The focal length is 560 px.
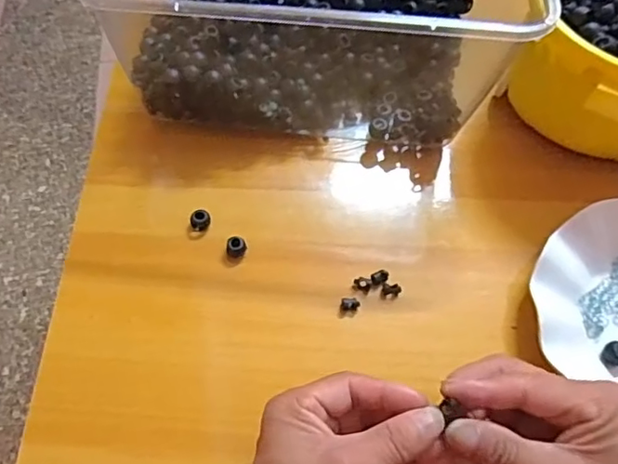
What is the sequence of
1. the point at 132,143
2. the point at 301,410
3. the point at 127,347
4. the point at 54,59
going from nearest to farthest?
the point at 301,410 < the point at 127,347 < the point at 132,143 < the point at 54,59

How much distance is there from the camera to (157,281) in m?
0.399

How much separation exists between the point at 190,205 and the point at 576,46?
0.291m

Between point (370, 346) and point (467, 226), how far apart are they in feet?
0.409

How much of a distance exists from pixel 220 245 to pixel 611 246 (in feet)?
0.929

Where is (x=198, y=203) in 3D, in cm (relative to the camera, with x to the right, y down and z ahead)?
(-9.0, -2.3, 43.7)

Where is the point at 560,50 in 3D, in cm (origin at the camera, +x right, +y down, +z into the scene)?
(17.2, -12.5, 41.6)

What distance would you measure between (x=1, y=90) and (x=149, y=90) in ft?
3.004

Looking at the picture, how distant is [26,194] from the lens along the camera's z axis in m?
1.012

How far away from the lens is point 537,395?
30.4 centimetres

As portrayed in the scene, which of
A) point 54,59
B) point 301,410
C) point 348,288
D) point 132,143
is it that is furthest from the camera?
point 54,59

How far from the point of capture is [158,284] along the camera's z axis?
1.306 feet

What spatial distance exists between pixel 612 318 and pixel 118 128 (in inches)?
15.75

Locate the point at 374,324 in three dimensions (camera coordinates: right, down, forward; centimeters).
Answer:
(4.4, 6.6, 39.9)

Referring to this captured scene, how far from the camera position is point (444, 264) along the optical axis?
1.403ft

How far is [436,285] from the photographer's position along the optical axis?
1.378 ft

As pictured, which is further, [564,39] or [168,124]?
[168,124]

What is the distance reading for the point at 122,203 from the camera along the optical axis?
0.428 m

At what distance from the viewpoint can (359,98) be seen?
48.3 cm

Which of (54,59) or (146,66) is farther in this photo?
(54,59)

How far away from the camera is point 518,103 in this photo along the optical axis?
0.481 meters

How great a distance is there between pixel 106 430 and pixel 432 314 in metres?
0.238

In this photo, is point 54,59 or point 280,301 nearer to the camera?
point 280,301
